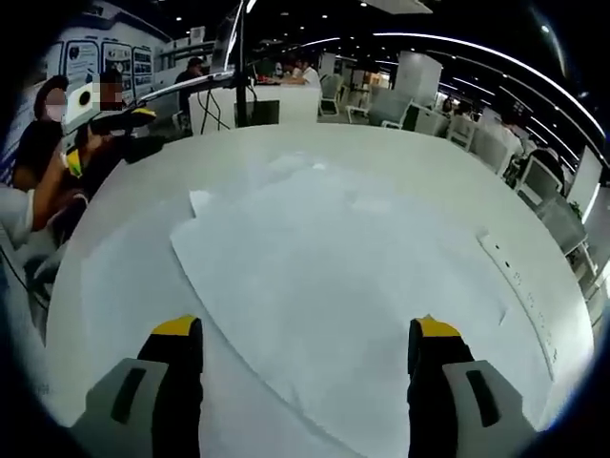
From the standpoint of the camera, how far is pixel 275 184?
0.242m

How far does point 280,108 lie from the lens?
1580mm

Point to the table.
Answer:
[69,289]

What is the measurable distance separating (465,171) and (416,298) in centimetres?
49.2

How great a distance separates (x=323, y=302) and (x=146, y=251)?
0.572 feet

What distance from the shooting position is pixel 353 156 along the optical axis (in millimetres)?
335

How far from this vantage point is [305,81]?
176.7 cm

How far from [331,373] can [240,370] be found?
0.185ft

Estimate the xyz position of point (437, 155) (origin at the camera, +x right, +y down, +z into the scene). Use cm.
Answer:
(37.6, -21.8, 44.9)

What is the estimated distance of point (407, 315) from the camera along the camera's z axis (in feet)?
0.434

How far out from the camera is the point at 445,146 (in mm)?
560

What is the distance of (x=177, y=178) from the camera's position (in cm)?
24.7

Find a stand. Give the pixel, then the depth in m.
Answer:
(240, 67), 0.490 m

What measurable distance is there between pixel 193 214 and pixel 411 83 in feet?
22.637

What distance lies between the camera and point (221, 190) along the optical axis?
22.8 cm

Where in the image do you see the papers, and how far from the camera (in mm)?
[324,258], 168 mm

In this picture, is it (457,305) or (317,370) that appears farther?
(457,305)

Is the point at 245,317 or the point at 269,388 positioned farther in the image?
the point at 245,317

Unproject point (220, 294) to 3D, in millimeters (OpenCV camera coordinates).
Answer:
(-63, 46, 135)

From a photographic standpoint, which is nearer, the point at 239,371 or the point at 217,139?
the point at 239,371
